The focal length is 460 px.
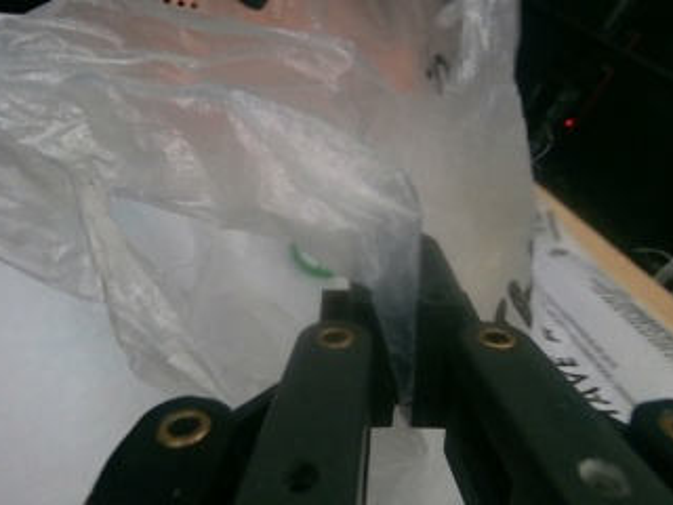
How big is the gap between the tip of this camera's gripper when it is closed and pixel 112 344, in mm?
183

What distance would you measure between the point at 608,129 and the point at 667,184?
363mm

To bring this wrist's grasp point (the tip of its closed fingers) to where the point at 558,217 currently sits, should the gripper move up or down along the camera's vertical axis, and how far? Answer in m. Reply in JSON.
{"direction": "up", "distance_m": 0.046}

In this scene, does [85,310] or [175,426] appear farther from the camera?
[85,310]

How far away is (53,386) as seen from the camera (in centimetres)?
21.3

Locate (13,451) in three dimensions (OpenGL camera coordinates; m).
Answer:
(-0.132, -0.082, -0.191)

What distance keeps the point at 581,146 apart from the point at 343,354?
7.034ft

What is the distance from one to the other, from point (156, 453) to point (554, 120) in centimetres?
208.3

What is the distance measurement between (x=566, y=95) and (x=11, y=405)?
2016mm

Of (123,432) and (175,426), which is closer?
(175,426)

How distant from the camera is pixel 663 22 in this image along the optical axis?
161.8cm

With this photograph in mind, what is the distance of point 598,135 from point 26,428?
2.073m

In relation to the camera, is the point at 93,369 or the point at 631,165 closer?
the point at 93,369

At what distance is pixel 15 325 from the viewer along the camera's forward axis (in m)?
0.230

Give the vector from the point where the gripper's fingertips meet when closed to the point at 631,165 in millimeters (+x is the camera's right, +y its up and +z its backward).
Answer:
(1082, 330, -1532)

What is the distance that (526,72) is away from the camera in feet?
4.847

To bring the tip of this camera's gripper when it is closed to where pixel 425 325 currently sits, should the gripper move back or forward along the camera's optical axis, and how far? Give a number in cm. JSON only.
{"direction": "back", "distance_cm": 3.3}

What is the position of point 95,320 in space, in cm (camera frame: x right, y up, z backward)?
(-12.6, -3.6, -24.3)

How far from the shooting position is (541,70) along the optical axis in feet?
4.912

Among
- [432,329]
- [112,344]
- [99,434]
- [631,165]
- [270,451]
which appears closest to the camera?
[270,451]

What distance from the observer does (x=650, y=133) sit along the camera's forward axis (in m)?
1.579

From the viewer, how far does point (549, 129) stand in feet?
5.953

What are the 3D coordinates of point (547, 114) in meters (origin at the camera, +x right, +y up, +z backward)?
(0.848, 0.553, -1.795)

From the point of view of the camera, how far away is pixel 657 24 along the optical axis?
1638 millimetres

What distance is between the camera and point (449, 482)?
23.0 centimetres

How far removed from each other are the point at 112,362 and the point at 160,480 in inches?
7.99

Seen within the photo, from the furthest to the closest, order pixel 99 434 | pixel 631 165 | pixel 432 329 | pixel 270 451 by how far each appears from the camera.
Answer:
pixel 631 165 → pixel 99 434 → pixel 432 329 → pixel 270 451
